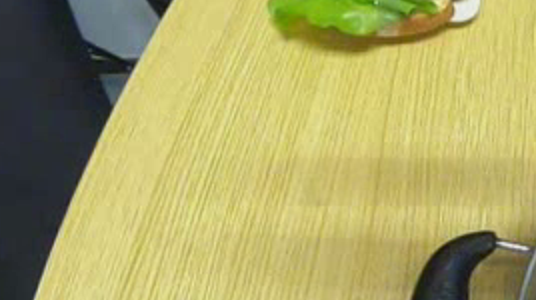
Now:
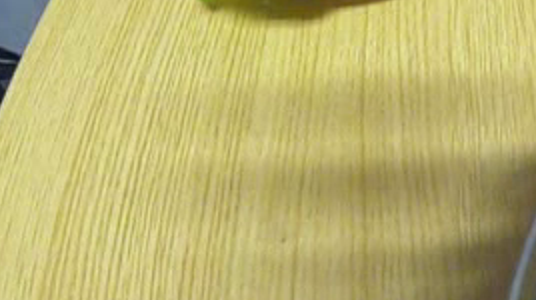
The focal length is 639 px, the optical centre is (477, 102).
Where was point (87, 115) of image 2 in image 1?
[183, 112]
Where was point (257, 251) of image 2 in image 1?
[295, 214]
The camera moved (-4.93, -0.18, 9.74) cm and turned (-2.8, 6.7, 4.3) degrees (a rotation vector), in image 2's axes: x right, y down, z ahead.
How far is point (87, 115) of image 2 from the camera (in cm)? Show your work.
Match in image 1: (183, 112)
Lens distortion: too large to triangulate
Estimated depth ≈ 26.3 cm
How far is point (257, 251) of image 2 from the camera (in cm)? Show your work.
Match in image 1: (295, 214)
Lens distortion: too large to triangulate
Estimated depth ≈ 22.8 cm
